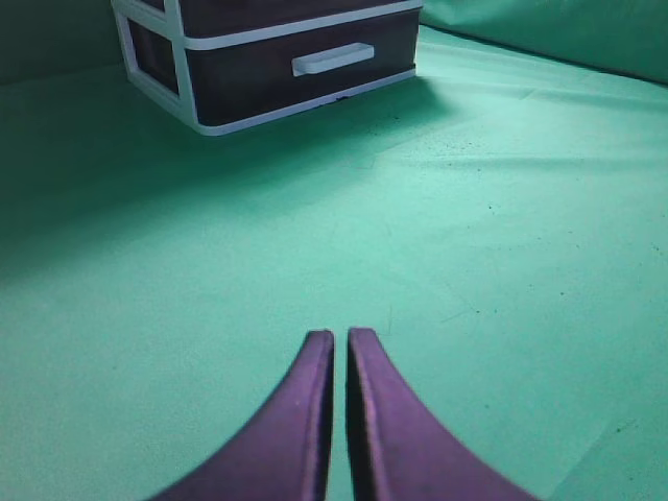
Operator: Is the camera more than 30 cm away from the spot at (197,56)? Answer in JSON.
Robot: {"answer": true}
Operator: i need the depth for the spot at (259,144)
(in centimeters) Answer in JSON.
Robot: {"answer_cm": 55.8}
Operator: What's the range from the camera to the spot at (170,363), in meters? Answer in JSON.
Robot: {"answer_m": 0.313}
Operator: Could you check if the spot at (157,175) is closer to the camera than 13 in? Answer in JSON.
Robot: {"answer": false}
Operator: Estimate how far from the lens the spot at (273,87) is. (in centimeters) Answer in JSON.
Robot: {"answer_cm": 59.4}
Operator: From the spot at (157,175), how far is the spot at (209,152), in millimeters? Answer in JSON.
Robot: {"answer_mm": 66}
